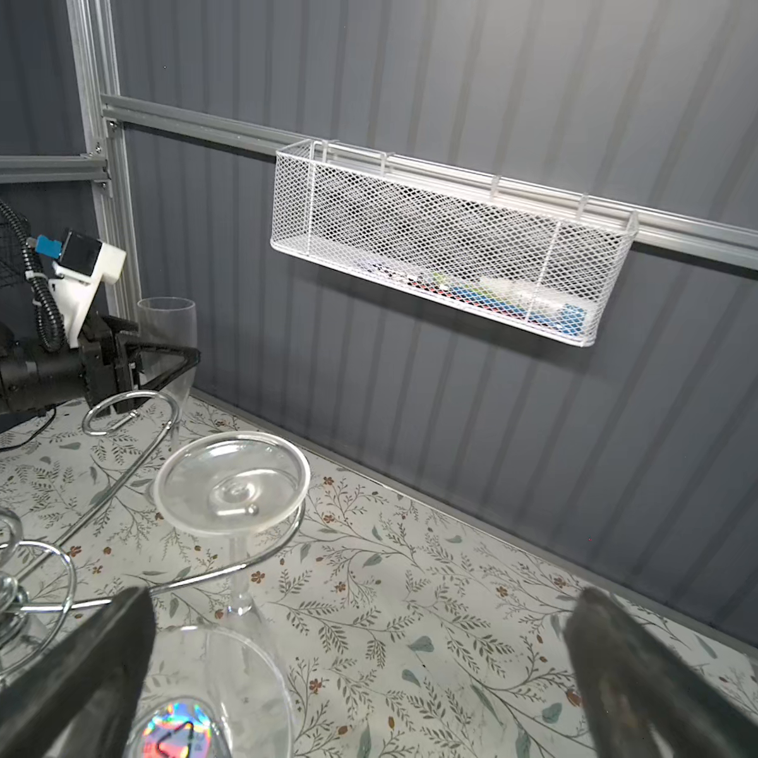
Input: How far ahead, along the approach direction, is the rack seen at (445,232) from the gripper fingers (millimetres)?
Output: Looks like 398 mm.
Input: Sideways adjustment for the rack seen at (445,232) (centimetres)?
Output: It's 9.3 cm right.
